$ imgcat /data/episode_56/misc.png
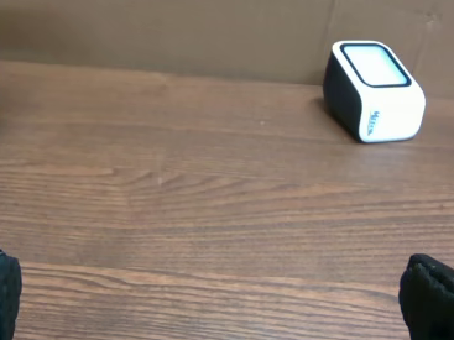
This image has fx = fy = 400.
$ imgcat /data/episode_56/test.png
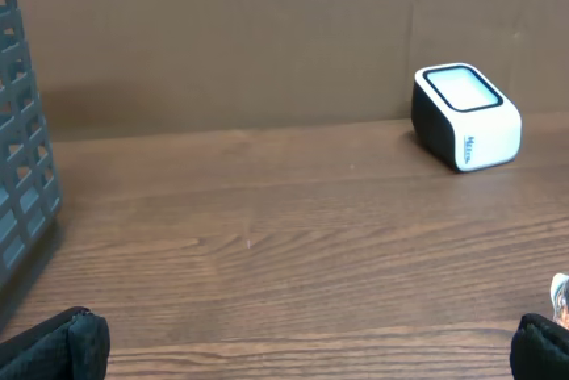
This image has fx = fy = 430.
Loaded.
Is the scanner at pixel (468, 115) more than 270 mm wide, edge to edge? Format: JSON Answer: {"value": false}
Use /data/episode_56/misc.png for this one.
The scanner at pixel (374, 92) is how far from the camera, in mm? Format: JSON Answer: {"value_mm": 464}
